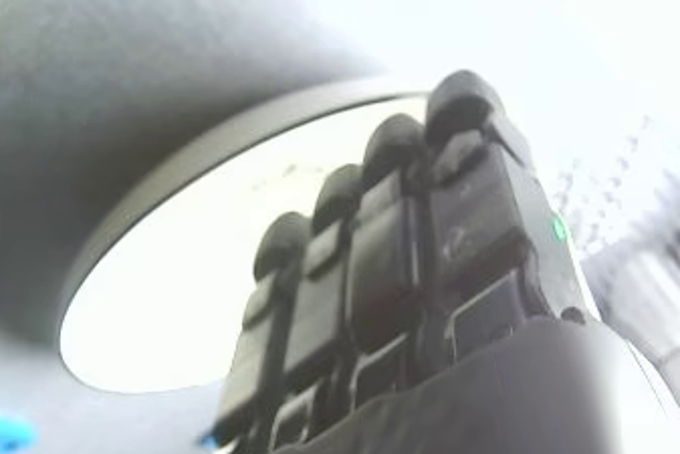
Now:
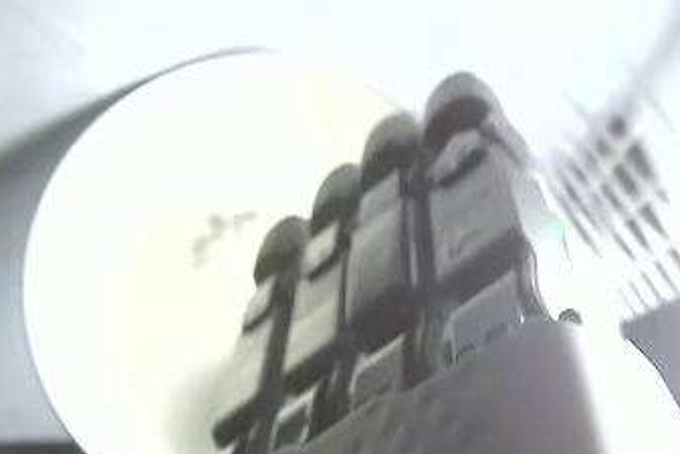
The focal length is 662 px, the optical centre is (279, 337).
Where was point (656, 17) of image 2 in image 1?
out of view
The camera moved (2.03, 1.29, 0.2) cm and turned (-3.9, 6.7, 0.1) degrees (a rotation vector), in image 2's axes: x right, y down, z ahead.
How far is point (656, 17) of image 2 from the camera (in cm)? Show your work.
Match in image 1: out of view, so can't triangulate
Depth ≈ 42.4 cm
